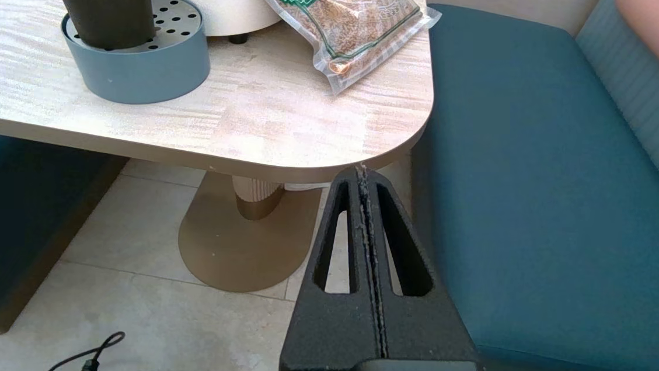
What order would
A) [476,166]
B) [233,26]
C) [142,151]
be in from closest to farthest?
1. [142,151]
2. [233,26]
3. [476,166]

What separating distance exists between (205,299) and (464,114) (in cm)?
76.7

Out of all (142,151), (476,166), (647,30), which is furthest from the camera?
(647,30)

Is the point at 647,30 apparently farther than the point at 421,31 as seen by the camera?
Yes

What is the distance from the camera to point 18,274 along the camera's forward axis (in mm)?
808

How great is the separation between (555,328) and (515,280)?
8.6cm

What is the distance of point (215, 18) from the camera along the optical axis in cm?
38.8

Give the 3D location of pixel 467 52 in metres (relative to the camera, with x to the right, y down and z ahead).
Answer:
(0.384, -0.369, 1.053)

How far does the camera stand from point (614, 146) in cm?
83.8

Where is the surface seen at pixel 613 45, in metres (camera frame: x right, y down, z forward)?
(0.785, -0.387, 1.039)

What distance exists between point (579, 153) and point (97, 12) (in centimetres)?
89.6

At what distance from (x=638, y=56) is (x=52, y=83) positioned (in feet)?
4.021

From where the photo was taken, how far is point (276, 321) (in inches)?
35.02

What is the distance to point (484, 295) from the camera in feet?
1.880

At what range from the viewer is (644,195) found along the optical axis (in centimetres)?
74.8

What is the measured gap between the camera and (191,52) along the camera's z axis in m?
0.339

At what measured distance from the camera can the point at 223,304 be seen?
2.973ft

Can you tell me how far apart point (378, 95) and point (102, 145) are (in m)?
0.257

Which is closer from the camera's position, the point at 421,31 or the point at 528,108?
the point at 421,31

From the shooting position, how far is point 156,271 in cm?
94.8

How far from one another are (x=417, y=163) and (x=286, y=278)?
1.451 ft

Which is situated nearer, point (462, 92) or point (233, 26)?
point (233, 26)

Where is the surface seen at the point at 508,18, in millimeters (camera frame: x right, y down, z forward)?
(577, -535, 1213)
